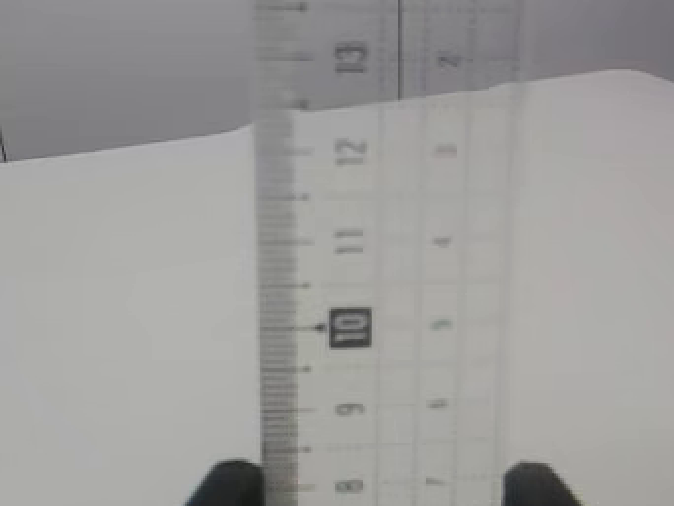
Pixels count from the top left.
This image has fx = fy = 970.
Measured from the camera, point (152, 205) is 69.7 centimetres away.
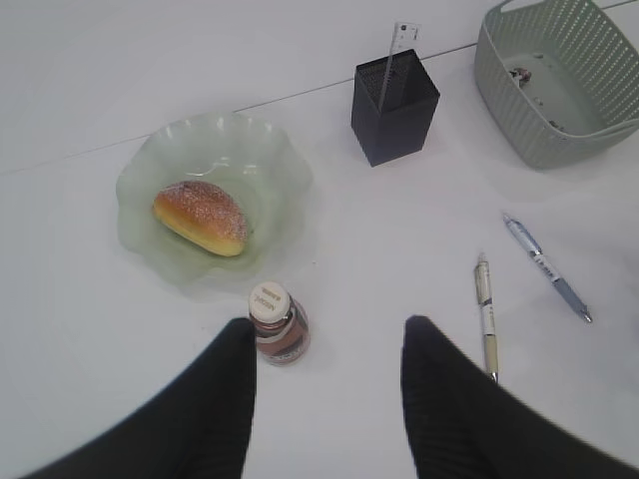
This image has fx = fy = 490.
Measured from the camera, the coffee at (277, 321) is 39.1 centimetres away.
